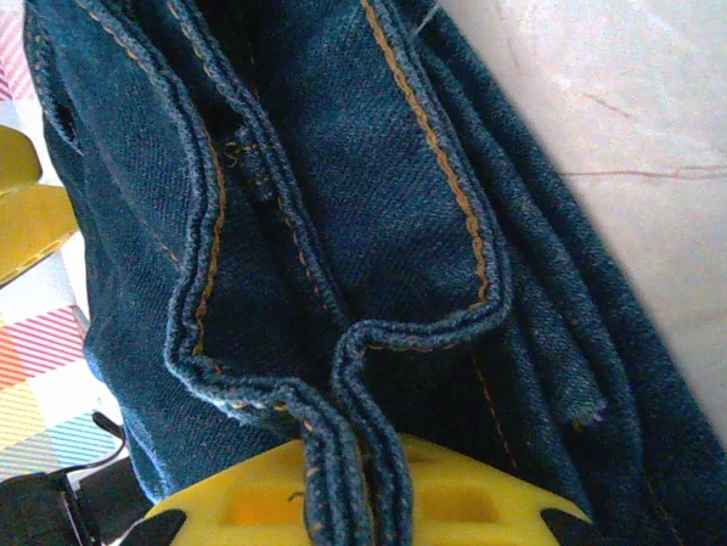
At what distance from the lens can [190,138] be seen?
0.091 meters

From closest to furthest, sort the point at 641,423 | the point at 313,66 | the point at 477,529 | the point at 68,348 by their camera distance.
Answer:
1. the point at 477,529
2. the point at 641,423
3. the point at 313,66
4. the point at 68,348

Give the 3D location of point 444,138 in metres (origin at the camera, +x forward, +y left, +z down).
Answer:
(0.090, -0.015, -0.025)

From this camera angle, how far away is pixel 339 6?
0.326 ft

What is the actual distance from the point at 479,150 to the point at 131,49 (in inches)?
2.83

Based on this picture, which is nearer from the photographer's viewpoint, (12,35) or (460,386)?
(460,386)

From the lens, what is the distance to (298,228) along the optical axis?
0.324 ft

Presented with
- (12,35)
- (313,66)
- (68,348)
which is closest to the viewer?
(313,66)

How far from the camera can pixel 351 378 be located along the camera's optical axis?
7.2cm

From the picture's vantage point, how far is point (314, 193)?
0.340 ft

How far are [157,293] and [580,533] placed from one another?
0.091m

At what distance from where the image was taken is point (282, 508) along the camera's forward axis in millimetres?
68

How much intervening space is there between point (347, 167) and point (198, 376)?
0.051 m

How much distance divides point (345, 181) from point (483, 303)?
38 mm

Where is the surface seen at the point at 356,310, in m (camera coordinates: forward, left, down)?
(0.100, 0.001, 0.008)

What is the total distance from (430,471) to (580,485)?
0.103 ft

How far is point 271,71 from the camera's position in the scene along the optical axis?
0.372 feet

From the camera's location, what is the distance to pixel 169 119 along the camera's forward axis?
0.307ft

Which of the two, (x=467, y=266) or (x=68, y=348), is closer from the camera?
(x=467, y=266)

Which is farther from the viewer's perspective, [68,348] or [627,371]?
[68,348]

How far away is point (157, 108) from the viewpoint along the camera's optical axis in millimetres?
95

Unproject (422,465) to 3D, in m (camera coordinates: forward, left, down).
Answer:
(0.076, -0.009, 0.031)
